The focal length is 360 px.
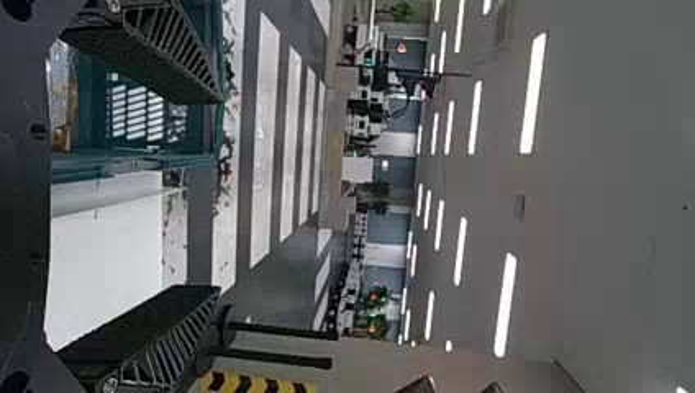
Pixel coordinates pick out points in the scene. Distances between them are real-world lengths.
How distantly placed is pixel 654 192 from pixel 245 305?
3092 mm

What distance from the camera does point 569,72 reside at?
10.255 ft

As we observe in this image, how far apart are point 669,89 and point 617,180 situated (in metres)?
0.633

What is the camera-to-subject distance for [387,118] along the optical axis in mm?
10493

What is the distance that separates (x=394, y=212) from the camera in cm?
1282.3

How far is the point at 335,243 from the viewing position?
9856 mm

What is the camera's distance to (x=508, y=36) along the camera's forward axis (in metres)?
4.745

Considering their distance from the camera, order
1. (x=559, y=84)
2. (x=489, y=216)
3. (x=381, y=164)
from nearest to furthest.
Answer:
(x=559, y=84) < (x=489, y=216) < (x=381, y=164)

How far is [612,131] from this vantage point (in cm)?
248.2

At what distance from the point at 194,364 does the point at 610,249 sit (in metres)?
2.871

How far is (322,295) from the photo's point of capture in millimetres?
8000

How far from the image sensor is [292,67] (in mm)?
4035

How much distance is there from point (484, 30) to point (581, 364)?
209.91 inches

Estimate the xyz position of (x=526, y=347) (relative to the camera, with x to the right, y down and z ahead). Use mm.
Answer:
(1762, 1510, 3468)

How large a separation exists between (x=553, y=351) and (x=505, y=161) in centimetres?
239.4

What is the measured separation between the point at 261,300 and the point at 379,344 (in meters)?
1.312

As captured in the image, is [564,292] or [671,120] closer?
[671,120]

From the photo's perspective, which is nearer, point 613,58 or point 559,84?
point 613,58

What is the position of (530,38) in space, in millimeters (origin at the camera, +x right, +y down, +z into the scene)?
(2107, -1810, 4071)

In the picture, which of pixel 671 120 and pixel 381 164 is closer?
pixel 671 120

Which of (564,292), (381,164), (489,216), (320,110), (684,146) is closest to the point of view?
(684,146)

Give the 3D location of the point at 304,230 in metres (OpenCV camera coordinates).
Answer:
(-0.673, 0.545, 5.497)

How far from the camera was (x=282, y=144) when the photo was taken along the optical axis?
12.953 feet
